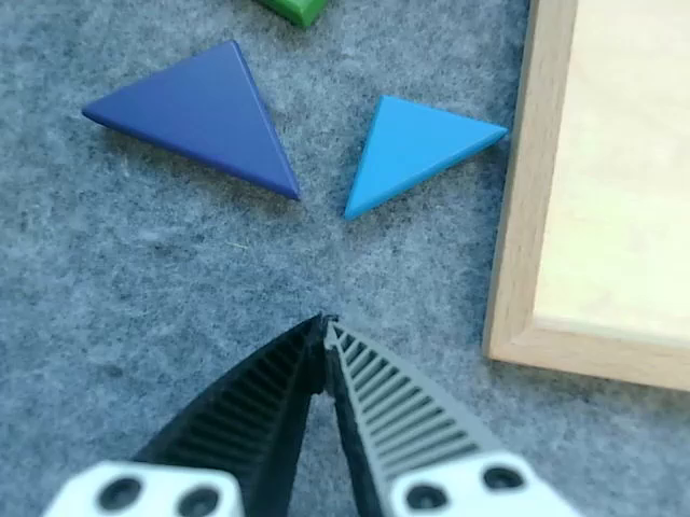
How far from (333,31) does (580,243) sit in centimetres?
8.9

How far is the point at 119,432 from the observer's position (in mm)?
134

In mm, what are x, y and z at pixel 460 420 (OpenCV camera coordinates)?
(21, 29, 86)

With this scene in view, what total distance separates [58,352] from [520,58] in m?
0.15

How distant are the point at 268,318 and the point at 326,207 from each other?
1.36 inches

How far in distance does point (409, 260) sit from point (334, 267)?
2.0 cm

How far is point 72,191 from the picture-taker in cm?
14.1

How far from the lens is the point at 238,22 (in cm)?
14.2

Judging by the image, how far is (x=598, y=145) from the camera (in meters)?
0.13

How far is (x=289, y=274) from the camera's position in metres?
0.14

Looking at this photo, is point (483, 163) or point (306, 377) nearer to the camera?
point (306, 377)

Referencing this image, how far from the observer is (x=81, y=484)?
7.1 centimetres

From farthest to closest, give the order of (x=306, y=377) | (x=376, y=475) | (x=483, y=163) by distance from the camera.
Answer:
(x=483, y=163) → (x=306, y=377) → (x=376, y=475)

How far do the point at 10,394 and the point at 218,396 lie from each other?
0.267 feet

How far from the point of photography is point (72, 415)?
0.14 m

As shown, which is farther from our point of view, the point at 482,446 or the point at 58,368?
the point at 58,368

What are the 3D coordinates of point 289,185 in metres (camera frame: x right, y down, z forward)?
(-0.014, -0.019, 0.127)

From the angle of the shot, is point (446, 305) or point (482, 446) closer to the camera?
point (482, 446)

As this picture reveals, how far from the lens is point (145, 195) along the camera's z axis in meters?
0.14

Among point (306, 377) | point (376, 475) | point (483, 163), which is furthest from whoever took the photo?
point (483, 163)

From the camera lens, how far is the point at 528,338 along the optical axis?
4.81 inches

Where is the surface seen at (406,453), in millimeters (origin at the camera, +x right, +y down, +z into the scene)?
(10, 32, 80)

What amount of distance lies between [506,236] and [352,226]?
4.1cm
